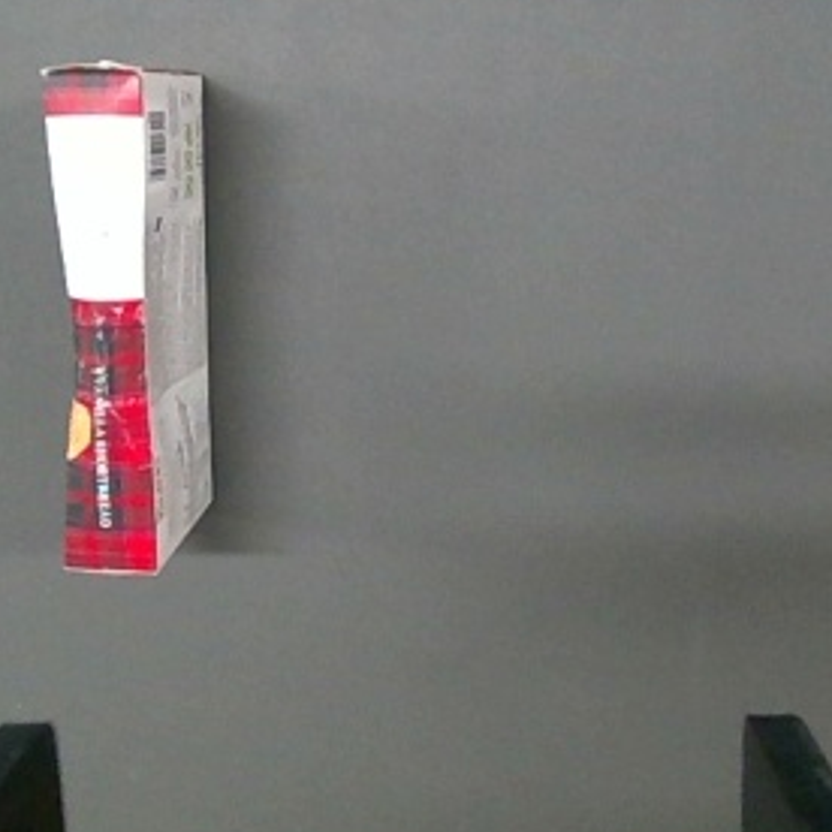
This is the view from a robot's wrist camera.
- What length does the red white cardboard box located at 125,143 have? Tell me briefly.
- Probably 8.2 inches.
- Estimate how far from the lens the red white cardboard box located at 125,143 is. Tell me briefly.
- Maybe 17.3 inches.
